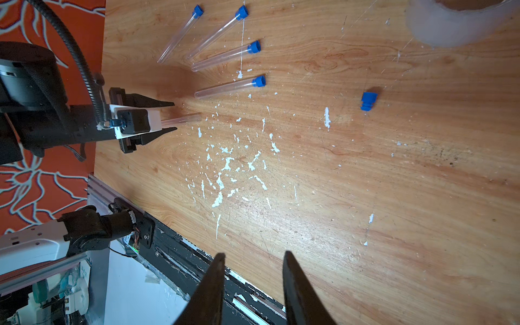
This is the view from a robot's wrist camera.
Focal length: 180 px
how to center the jaws on the loose stopper seen at [367, 100]? left or right, up or down, how much
Use meters.
Answer:
0.141 m to the right / 0.046 m up
The loose stopper seen at [367, 100] — how far ahead of the fingertips along the approach axis, in meters?
Answer:
0.175 m
